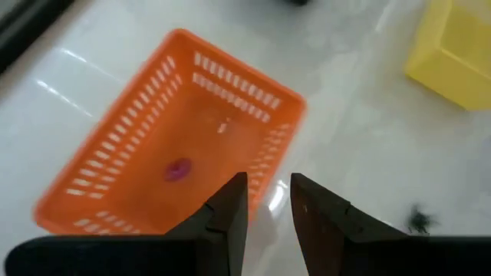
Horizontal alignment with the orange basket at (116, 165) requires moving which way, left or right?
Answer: Left.
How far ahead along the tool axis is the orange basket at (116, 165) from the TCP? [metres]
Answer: Approximately 0.065 meters.
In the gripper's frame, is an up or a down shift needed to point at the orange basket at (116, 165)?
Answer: Down.
